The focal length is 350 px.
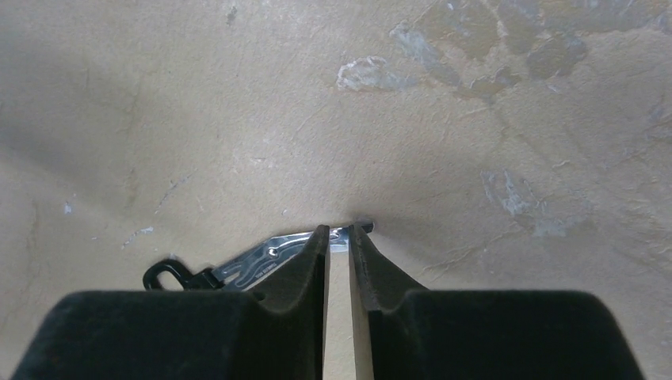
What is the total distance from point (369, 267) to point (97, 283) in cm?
21.4

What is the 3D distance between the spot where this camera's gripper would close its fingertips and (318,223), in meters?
0.024

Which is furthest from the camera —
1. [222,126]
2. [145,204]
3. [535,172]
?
[145,204]

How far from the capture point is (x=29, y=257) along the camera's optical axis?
0.745ft

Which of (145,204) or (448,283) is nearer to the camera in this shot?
(448,283)

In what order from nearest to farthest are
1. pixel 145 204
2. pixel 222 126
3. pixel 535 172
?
pixel 535 172 → pixel 222 126 → pixel 145 204

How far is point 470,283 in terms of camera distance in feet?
0.546

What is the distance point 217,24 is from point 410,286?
0.135 metres

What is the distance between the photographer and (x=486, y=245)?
0.518 ft

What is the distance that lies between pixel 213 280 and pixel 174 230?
0.036m

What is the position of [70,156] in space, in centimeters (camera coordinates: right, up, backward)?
(-15.2, 2.2, -19.0)

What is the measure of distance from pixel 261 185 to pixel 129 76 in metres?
0.082

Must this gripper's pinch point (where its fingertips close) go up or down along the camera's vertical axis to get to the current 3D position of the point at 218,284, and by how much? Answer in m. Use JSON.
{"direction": "down", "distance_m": 0.036}

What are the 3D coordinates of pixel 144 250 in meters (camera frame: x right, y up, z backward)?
(-0.118, -0.033, -0.203)

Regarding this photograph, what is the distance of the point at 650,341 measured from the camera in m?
0.158

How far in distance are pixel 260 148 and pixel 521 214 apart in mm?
122

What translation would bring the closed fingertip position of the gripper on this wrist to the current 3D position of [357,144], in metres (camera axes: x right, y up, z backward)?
(0.008, 0.038, -0.004)

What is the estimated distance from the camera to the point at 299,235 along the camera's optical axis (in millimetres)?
176

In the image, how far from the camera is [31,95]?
18.0 cm

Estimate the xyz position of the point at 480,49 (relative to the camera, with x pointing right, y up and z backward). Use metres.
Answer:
(0.053, 0.056, -0.130)

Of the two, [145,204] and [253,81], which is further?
[145,204]

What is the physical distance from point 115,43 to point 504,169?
0.186 m

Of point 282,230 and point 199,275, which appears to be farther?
point 199,275

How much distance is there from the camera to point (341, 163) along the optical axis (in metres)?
0.158

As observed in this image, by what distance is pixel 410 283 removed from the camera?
85 mm

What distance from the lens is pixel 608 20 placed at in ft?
0.391

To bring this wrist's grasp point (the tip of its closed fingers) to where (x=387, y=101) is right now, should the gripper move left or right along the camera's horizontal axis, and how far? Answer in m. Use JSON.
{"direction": "right", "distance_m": 0.021}
